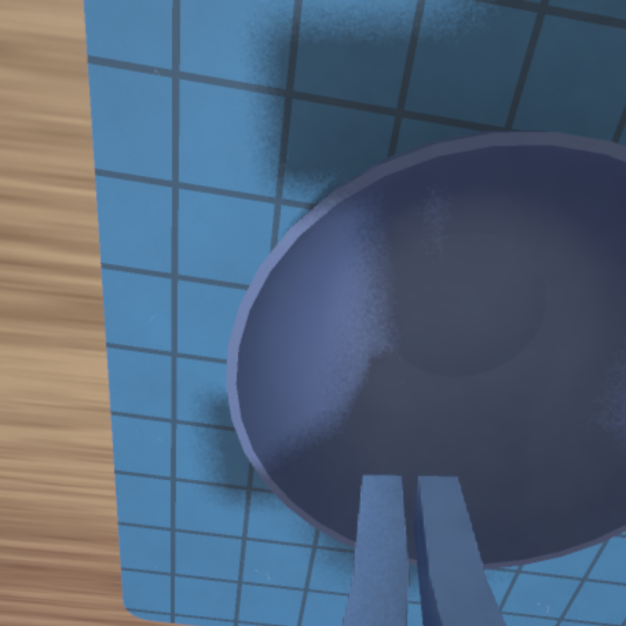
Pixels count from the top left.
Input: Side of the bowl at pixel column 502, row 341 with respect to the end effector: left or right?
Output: Right, I think.
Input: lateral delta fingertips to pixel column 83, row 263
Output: From here, 11.6 cm to the left.
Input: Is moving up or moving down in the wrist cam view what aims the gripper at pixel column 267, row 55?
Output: Looks like up.
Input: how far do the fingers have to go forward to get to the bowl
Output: About 9.2 cm.
